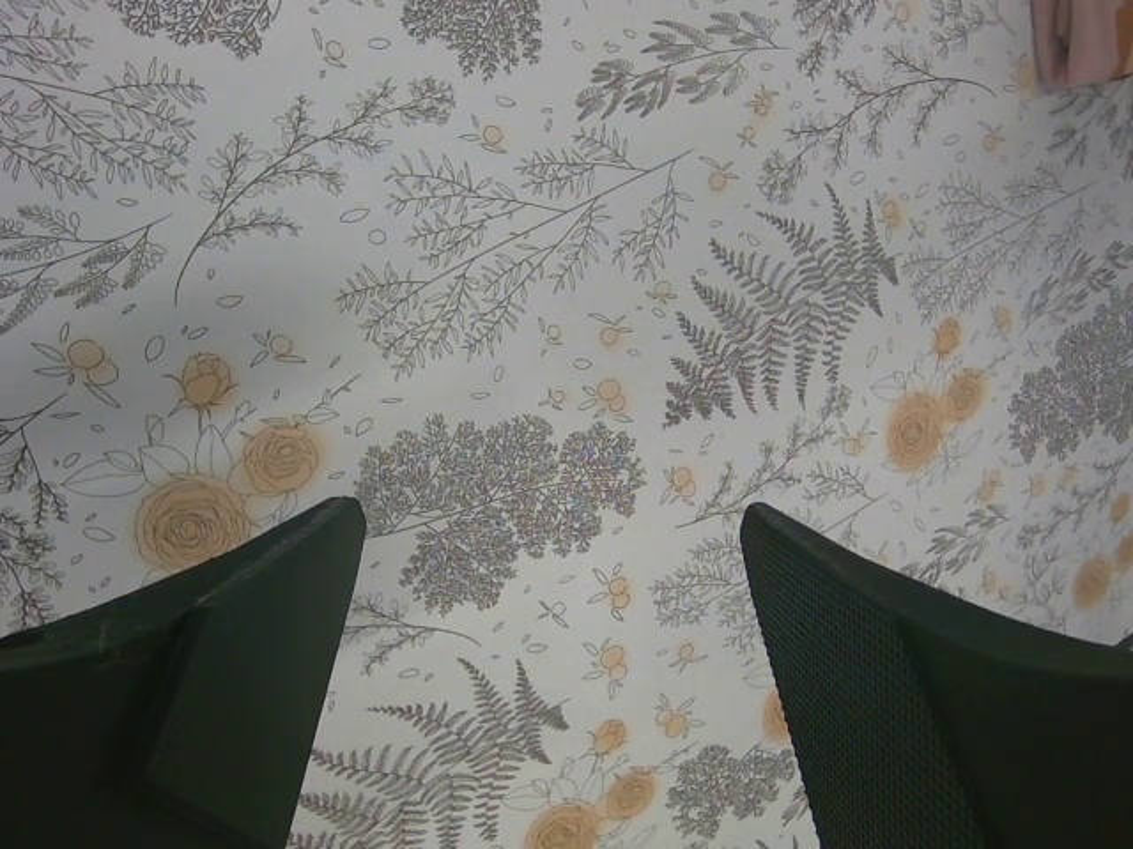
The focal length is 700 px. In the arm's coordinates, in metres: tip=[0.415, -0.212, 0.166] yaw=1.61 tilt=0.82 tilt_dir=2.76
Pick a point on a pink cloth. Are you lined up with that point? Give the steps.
Pink cloth: pixel (1075, 30)
Where the gripper would land, going straight down: (407, 425)
Offset right in the picture ~ 0.347 m
Offset up in the picture ~ 0.195 m
Picture right, in the arm's axes = (cos(yaw), sin(yaw)) = (cos(1.61), sin(1.61)) = (-0.039, 0.999)
Picture up, in the arm's axes = (-sin(yaw), cos(yaw)) = (-0.999, -0.039)
Move = offset right * picture right + offset up * picture up = 0.347 * (-0.039, 0.999) + 0.195 * (-0.999, -0.039) = (-0.208, 0.339) m
New position = tip + move = (0.415, -0.212) + (-0.208, 0.339) = (0.207, 0.127) m
Length of the move = sqrt((-0.208)**2 + 0.339**2) = 0.398 m
Lined up (within 0.02 m)? 0.398 >= 0.02, so no
